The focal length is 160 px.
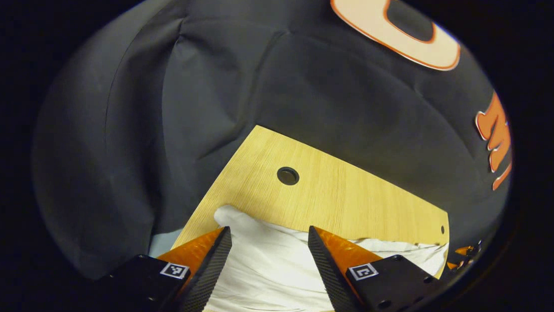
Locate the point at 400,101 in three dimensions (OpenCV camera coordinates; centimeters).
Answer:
(26.5, -13.5, 25.0)

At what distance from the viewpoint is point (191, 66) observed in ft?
0.810

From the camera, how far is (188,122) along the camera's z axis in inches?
12.56

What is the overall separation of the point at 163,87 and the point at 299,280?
504 millimetres

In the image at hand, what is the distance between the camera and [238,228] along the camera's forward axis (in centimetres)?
21.9

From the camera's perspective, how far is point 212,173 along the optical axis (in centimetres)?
42.6

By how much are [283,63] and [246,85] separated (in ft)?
0.324

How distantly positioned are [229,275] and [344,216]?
10.89 inches

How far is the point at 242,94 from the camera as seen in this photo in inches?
13.20

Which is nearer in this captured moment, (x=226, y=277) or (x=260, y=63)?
(x=226, y=277)

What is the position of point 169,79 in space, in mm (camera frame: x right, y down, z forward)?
(-226, -189, 249)

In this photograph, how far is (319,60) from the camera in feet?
0.873

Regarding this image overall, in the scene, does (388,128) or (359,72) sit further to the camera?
(388,128)

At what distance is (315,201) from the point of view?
339 millimetres

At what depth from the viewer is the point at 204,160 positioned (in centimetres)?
38.9

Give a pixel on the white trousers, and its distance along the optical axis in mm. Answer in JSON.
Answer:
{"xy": [270, 277], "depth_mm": 191}

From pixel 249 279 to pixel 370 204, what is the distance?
35.9 centimetres

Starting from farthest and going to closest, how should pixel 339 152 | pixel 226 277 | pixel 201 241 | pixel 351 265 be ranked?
pixel 339 152 > pixel 226 277 > pixel 201 241 > pixel 351 265

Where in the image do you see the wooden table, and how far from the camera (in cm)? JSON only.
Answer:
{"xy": [351, 201], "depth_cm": 36.0}
